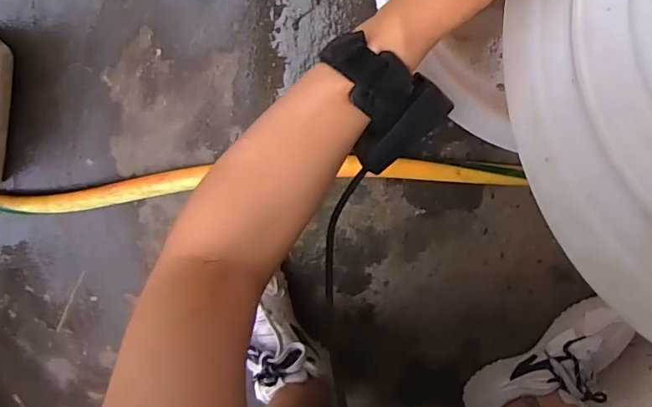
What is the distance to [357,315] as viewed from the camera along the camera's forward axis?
60.1 cm

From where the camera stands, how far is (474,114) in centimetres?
37.6

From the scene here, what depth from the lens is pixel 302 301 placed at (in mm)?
588

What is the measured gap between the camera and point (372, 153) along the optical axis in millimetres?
332

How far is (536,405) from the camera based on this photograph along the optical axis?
0.51 m

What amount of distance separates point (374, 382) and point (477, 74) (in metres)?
0.42

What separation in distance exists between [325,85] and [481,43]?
211 mm

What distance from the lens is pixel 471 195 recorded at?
0.53 meters

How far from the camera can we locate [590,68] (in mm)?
308

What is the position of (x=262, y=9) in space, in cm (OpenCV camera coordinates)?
(-7.1, -18.1, 47.5)

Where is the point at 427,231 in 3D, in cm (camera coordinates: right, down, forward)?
(11.0, 3.1, 55.3)

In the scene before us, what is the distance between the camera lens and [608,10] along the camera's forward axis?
0.29 meters

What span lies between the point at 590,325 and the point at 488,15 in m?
0.38

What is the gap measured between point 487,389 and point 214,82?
0.47m

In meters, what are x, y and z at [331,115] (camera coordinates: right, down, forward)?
(0.002, -0.047, 0.277)

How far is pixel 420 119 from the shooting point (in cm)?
32.3
